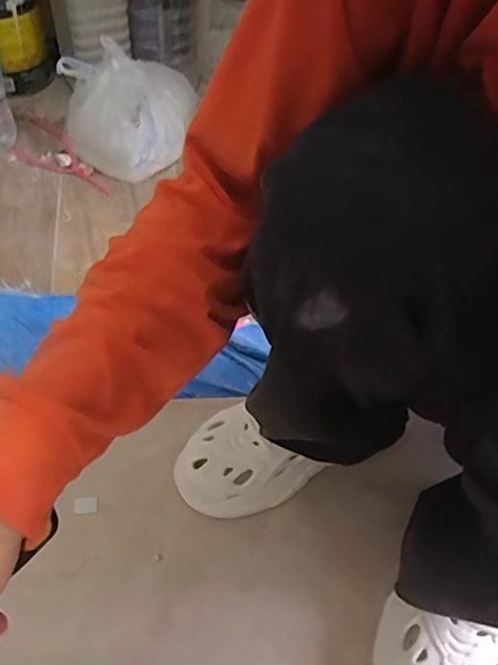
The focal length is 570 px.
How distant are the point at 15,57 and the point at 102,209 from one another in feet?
1.420

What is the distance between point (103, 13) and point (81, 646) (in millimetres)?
1059

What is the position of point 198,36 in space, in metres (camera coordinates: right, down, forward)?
(-0.107, -0.569, 1.210)

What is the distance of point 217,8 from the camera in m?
1.219

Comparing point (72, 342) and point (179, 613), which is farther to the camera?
point (179, 613)

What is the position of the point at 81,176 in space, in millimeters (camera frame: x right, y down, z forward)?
(-304, -274, 1046)

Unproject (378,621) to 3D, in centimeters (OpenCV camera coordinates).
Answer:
(12.0, 26.8, 50.9)

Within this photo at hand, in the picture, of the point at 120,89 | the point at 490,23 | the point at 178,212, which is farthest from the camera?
the point at 120,89

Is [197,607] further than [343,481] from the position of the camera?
No

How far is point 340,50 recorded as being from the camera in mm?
278

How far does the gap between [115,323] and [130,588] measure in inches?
12.68

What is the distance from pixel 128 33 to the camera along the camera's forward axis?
3.751 ft

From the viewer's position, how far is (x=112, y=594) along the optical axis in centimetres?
49.3

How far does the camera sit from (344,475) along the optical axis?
2.010 ft

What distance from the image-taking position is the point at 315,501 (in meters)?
0.591

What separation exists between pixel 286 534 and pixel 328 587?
6.6 centimetres

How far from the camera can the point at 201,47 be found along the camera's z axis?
1225 mm

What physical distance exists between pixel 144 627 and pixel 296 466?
216 millimetres

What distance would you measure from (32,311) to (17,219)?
238 mm

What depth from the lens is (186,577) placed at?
521 mm

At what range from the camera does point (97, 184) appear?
1028 millimetres

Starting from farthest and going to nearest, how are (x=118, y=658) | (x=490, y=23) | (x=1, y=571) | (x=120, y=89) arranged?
(x=120, y=89), (x=118, y=658), (x=490, y=23), (x=1, y=571)

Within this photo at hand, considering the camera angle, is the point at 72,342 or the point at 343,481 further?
the point at 343,481
